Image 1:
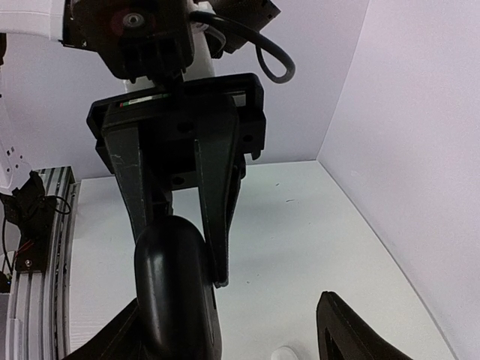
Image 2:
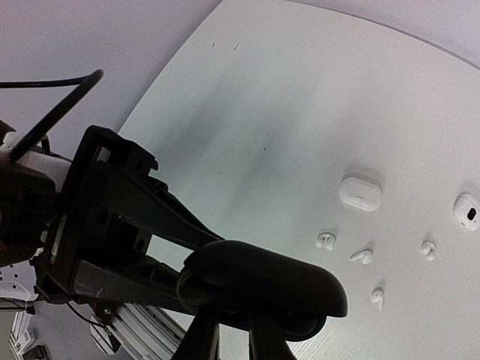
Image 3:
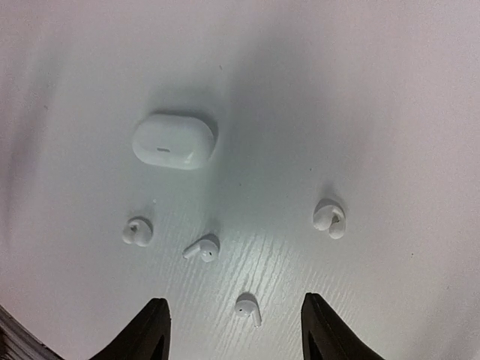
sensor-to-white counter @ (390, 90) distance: 18 cm
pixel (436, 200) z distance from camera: 18 cm
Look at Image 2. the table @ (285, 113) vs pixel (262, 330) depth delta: 36 cm
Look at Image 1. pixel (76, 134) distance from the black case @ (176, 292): 59 cm
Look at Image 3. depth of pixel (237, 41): 19 cm
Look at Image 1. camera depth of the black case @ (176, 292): 8 cm
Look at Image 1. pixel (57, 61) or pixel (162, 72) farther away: pixel (57, 61)
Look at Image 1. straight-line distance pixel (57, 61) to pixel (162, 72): 50 cm
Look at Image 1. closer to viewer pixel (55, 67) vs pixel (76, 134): pixel (55, 67)
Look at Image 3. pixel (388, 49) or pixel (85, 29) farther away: pixel (85, 29)
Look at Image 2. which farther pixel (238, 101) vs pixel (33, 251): pixel (238, 101)
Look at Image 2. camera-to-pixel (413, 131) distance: 35 cm
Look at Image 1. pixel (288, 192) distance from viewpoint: 67 cm
